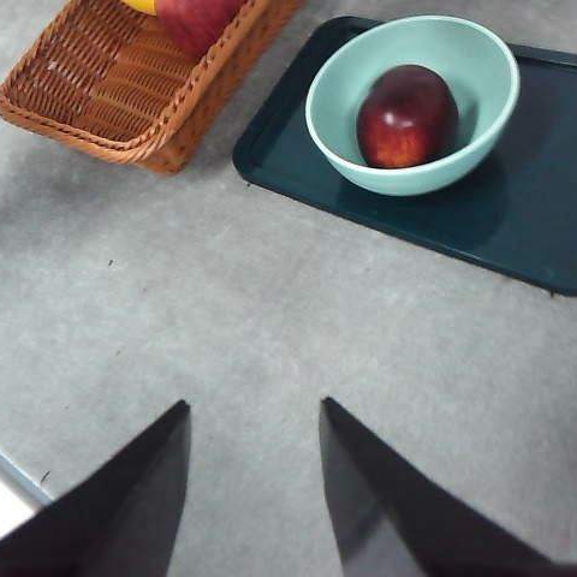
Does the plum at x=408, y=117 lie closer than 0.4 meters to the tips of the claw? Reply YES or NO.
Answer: YES
